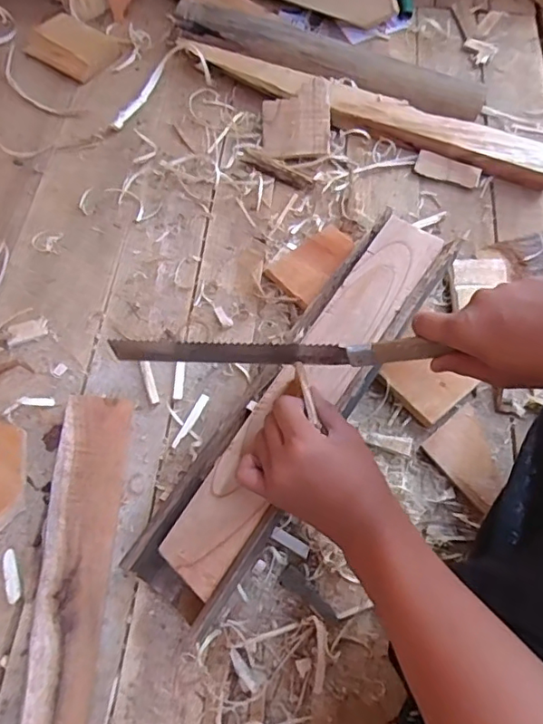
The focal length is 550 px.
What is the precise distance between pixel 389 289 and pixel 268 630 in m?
0.318

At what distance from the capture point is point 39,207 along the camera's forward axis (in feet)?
2.140

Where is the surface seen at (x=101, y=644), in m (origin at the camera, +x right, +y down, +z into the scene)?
(-0.139, 0.232, 0.452)

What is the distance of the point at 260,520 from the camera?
44.1cm

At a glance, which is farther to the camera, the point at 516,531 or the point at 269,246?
the point at 269,246

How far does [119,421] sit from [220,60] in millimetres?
506

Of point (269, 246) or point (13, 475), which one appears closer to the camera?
point (13, 475)

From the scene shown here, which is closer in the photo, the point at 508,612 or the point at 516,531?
the point at 508,612

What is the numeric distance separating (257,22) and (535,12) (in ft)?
1.370

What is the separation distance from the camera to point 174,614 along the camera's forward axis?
467 mm

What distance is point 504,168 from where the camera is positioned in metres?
0.656

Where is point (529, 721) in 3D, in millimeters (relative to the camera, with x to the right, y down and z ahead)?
(130, 181, 276)

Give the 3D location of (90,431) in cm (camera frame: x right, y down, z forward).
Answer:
(-16.8, 6.5, 51.0)

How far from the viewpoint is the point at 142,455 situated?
0.522 metres

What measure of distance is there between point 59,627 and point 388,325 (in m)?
0.372

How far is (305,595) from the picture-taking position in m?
0.472

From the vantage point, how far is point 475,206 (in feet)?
2.153

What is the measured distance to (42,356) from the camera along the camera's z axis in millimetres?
565

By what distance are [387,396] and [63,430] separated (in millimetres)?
312

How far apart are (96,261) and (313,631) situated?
0.442 metres

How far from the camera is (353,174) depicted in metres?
0.664

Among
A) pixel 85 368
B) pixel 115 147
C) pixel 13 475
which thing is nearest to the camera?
pixel 13 475

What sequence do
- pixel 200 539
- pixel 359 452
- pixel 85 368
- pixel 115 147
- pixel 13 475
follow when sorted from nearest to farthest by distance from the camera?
pixel 359 452 → pixel 200 539 → pixel 13 475 → pixel 85 368 → pixel 115 147
